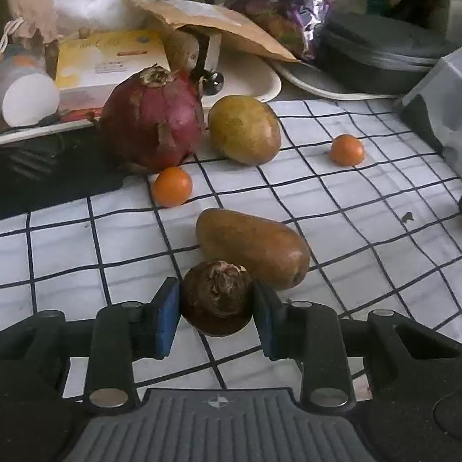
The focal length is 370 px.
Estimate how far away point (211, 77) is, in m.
0.369
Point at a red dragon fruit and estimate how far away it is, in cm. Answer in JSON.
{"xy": [153, 119], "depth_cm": 24.0}
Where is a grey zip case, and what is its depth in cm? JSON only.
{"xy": [381, 54], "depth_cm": 36.2}
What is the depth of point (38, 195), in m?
0.250
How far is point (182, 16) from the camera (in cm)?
30.0
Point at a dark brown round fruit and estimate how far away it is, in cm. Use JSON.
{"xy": [218, 294], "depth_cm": 14.1}
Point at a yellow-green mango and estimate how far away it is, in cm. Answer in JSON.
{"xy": [244, 130], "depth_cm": 27.9}
